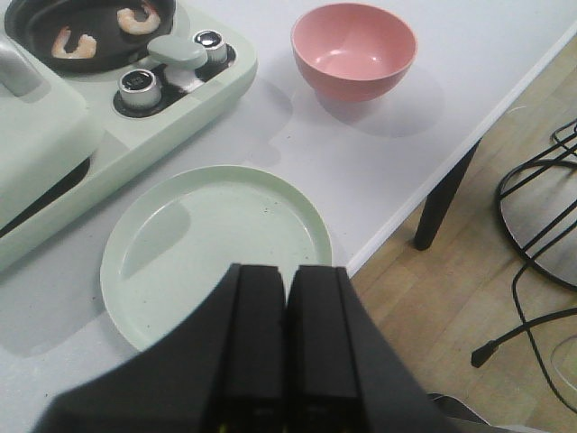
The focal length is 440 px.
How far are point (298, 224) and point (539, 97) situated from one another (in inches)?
68.52

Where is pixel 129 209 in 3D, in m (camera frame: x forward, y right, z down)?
(0.380, -0.137, 0.011)

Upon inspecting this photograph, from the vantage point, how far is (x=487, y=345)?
46.21 inches

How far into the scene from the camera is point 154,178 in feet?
1.406

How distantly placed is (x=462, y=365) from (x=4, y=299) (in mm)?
1107

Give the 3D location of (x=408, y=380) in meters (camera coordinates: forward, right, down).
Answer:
(0.074, 0.020, 0.030)

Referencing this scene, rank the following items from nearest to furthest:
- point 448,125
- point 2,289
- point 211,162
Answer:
point 2,289 < point 211,162 < point 448,125

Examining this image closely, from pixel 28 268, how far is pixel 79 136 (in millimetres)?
128

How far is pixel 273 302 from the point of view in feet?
0.320

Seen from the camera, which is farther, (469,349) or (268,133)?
(469,349)

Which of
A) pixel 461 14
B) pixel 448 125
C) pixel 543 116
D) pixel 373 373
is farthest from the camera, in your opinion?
pixel 543 116

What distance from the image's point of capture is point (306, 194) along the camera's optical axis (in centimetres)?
42.6

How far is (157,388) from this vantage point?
0.066 metres

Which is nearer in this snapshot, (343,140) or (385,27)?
(343,140)

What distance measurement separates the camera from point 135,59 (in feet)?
1.407

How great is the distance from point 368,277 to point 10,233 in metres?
1.080

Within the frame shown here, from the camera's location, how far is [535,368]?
1156 mm

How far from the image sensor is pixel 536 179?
5.045 ft

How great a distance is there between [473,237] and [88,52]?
124.8 cm

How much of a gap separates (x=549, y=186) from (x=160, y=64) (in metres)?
1.493

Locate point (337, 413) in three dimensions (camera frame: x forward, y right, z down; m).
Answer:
(0.069, 0.008, 0.034)

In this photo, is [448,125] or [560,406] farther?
[560,406]

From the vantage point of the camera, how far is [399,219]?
413 millimetres
